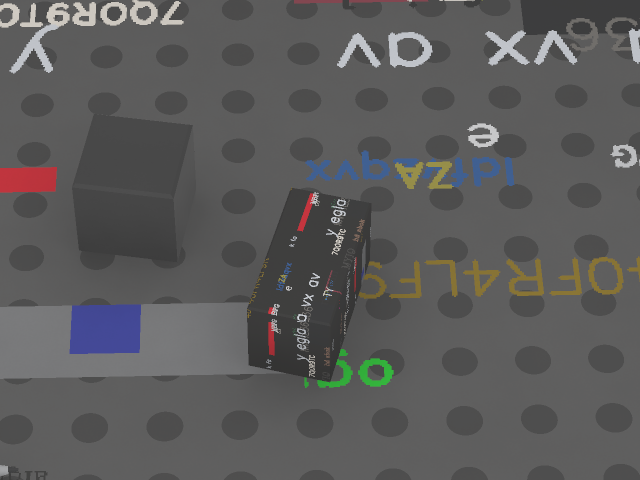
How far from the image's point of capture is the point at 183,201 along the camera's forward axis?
103.4 cm

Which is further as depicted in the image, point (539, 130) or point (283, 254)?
point (539, 130)

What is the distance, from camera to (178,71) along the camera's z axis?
43.94 inches

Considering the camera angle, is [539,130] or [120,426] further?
[539,130]

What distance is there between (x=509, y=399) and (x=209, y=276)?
142mm

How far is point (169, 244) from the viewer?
1030 millimetres

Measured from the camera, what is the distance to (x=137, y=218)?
1.02 meters

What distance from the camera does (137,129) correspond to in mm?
1031

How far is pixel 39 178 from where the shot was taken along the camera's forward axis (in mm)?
1072

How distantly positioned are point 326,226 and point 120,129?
102mm

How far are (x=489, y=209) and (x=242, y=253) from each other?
4.40 inches

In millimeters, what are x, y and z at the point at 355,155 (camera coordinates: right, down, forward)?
(16, -38, 1081)

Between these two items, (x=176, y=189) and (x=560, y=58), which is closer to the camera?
(x=176, y=189)

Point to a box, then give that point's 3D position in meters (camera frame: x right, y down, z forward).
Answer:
[309, 284], at (-0.004, 0.018, 0.981)

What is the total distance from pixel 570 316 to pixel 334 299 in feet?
0.36

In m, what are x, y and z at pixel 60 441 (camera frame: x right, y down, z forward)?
(-0.106, 0.082, 0.977)

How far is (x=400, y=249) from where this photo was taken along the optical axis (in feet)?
3.43

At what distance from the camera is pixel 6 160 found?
1079mm
